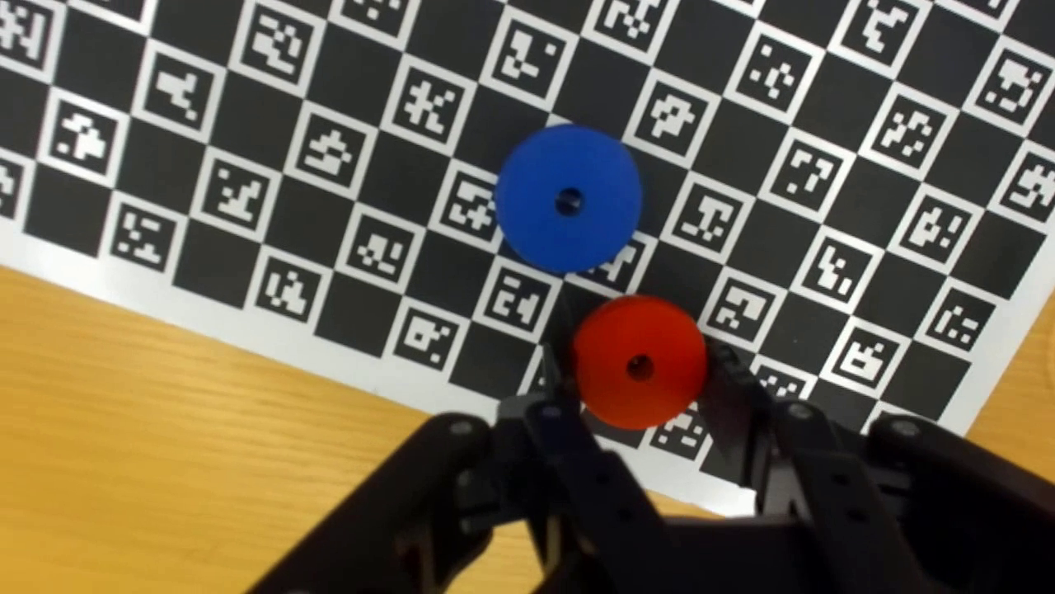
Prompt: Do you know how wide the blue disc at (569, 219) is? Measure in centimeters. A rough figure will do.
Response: Approximately 4 centimeters.

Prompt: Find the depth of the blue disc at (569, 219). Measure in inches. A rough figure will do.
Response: Looks like 6 inches.

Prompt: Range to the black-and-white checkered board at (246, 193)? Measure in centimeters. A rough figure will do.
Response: Depth: 16 centimeters.

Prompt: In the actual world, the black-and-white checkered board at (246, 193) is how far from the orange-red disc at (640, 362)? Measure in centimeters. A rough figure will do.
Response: I get 12 centimeters.

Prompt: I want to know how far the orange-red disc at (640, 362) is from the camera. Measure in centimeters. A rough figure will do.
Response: Maybe 17 centimeters.

